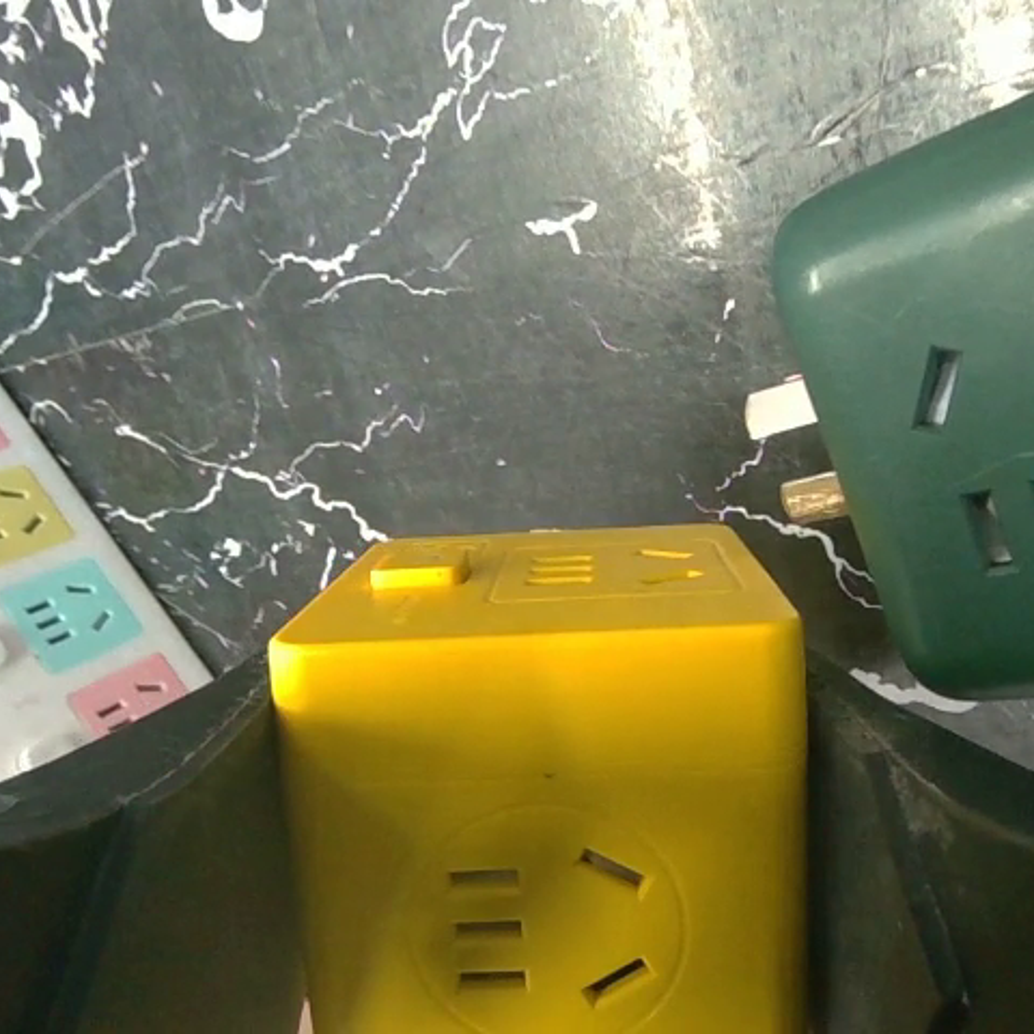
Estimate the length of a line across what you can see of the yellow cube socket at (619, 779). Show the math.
Physical span ≈ 5.5 cm
Opposite edges: (287, 779), (804, 779)
Apparent span = 804 − 287 = 517 px
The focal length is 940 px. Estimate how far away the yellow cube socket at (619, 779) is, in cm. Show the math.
Distance = focal length × physical span ÷ apparent span = 940 × 5.5 ÷ 517 = 10.0 cm
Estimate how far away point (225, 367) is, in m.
0.253
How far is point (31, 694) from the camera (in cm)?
28.4
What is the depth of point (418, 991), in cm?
10.3
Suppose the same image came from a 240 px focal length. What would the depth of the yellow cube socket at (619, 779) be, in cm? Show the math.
Distance = focal length × physical span ÷ apparent span = 240 × 5.5 ÷ 517 = 2.6 cm
